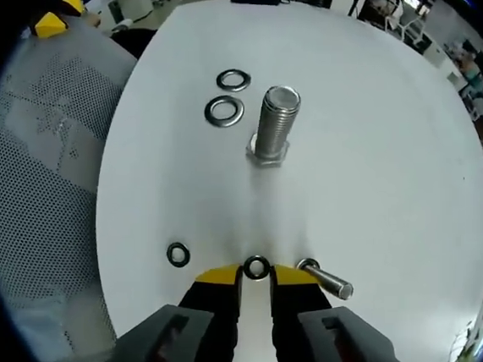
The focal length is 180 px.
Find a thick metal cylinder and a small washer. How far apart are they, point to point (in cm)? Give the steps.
Thick metal cylinder: pixel (281, 103), depth ≈ 7.9 cm
Small washer: pixel (232, 88), depth ≈ 16.1 cm
Gap across the image ≈ 6.7 cm
Depth gap = 16.1 - 7.9 = 8.2 cm
Total distance = sqrt(gap across the image^2 + depth gap^2) = sqrt(6.7^2 + 8.2^2) = 10.6 cm
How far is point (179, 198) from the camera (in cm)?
13.5
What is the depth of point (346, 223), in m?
0.134
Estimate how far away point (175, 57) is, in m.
0.178
